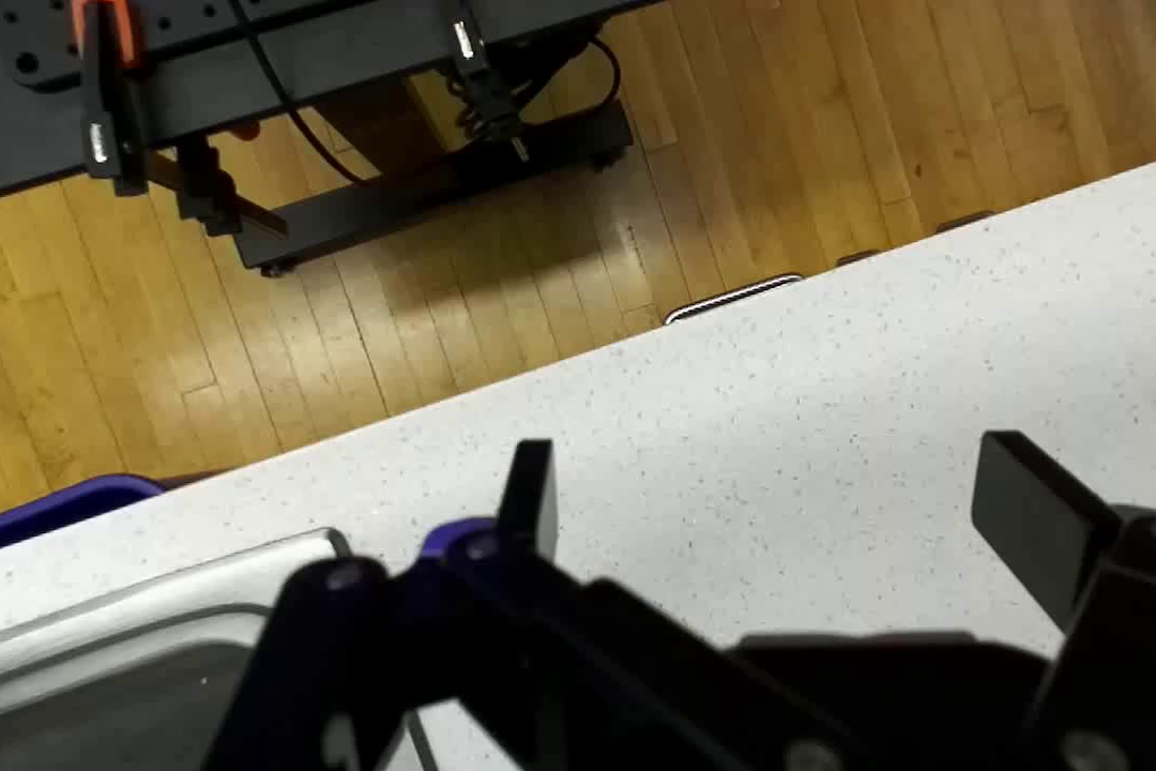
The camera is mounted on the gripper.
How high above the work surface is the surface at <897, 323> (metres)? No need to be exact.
It's 0.00 meters up.
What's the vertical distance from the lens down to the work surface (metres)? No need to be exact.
It's 0.42 meters up.
